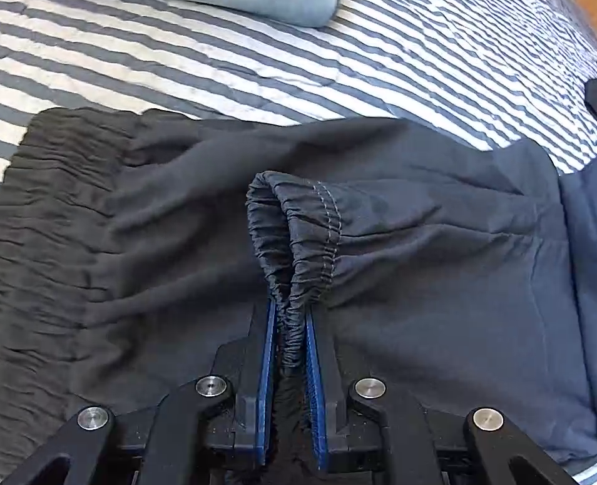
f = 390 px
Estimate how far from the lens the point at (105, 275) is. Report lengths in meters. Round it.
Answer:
approximately 0.13 m
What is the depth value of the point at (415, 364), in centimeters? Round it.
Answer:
approximately 18 cm
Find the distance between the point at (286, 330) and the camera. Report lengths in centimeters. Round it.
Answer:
approximately 11 cm
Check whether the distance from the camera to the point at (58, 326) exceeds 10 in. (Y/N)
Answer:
N
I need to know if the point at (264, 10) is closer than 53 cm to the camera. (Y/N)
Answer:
Y
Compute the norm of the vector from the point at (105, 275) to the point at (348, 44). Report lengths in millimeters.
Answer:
approximately 265 mm
